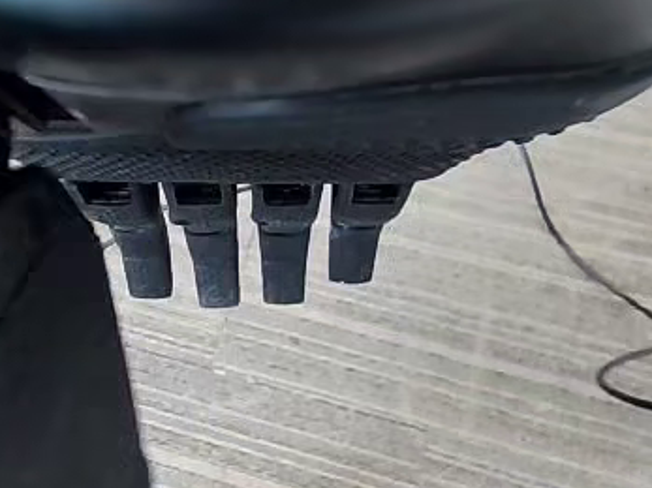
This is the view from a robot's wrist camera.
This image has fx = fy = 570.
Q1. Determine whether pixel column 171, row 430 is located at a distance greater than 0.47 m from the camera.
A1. yes

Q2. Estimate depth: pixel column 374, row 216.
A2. 0.154 m

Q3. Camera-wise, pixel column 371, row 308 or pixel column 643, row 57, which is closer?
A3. pixel column 643, row 57

